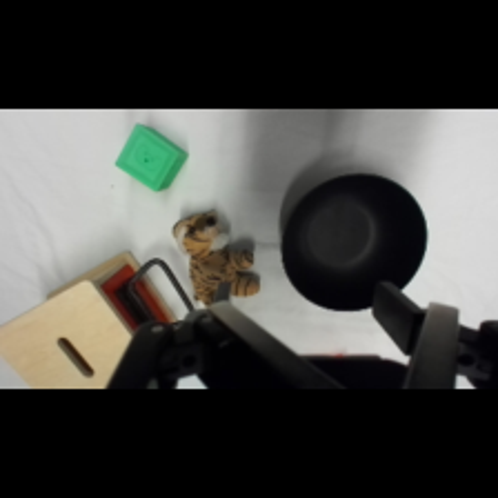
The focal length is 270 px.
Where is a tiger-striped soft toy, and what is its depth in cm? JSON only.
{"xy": [198, 236], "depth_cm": 34.8}
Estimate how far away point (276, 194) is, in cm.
38.1
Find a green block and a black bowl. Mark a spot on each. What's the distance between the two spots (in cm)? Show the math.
Green block: pixel (147, 156), depth: about 32.1 cm
Black bowl: pixel (354, 234), depth: about 39.0 cm
Offset in the image plane: about 28.8 cm
Depth offset = 39.0 - 32.1 = 6.9 cm
Distance = sqrt(offset in the image plane^2 + depth offset^2) = sqrt(28.8^2 + 6.9^2) = 29.6 cm
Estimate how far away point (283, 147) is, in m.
0.364
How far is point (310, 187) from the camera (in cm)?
37.8
